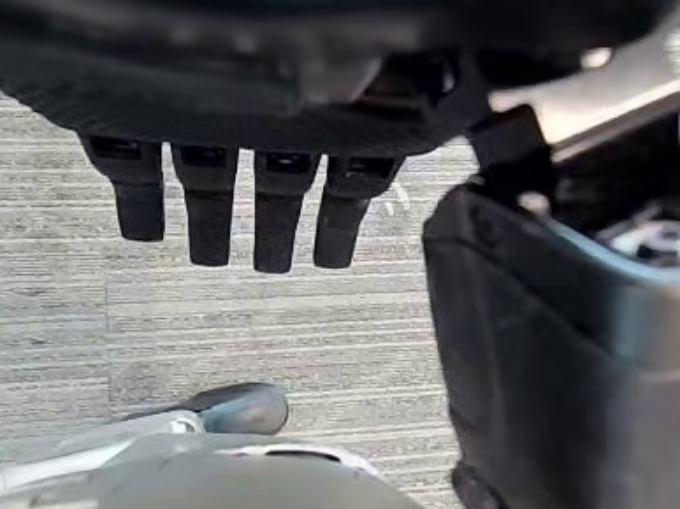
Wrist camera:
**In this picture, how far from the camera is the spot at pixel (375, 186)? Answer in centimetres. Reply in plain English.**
The distance from the camera to the spot at pixel (375, 186) is 17.4 centimetres.

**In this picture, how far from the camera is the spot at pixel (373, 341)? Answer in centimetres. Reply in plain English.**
The distance from the camera to the spot at pixel (373, 341) is 68.6 centimetres.

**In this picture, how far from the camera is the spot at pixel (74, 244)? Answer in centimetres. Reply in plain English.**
The distance from the camera to the spot at pixel (74, 244) is 63.0 centimetres.

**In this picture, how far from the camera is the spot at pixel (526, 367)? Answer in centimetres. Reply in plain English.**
The distance from the camera to the spot at pixel (526, 367) is 10.0 centimetres.

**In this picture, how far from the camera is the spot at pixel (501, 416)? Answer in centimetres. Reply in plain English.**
The distance from the camera to the spot at pixel (501, 416) is 11.0 centimetres.

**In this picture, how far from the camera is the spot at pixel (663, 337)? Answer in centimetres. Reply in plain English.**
The distance from the camera to the spot at pixel (663, 337) is 8.3 centimetres.

